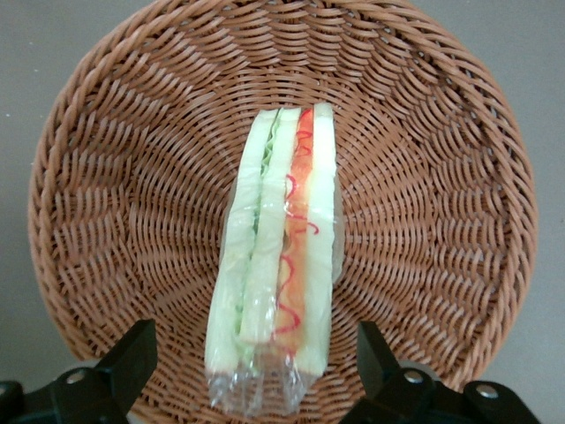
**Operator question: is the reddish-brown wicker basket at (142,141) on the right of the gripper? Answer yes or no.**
no

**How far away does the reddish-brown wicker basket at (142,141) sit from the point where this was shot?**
approx. 23.0 centimetres

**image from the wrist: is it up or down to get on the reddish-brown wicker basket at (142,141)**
up

